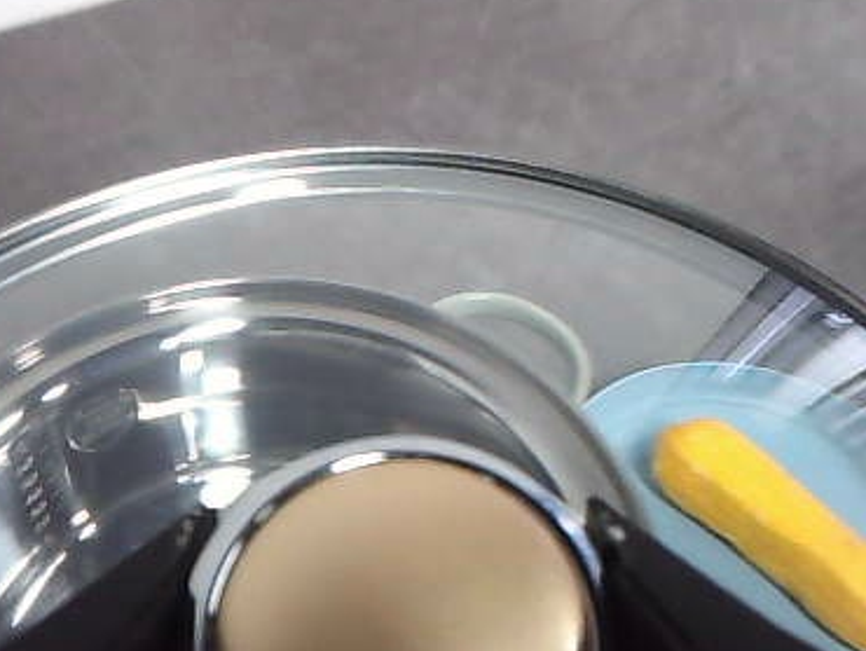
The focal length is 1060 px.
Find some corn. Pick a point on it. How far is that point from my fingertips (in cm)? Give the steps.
Where the fingertips would meet: at (398, 537), depth: about 13.3 cm
Corn: at (794, 537), depth: about 45.1 cm
Ahead = object depth - fingertip depth = 45.1 - 13.3 = 31.8 cm
Right of the fingertips: about 16.7 cm
Down from the fingertips: about 6.4 cm
Total distance = sqrt(ahead^2 + right^2 + down^2) = sqrt(31.8^2 + 16.7^2 + 6.4^2) = 36.5 cm
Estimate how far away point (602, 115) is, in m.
0.69
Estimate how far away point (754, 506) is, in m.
0.46
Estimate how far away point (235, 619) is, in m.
0.10
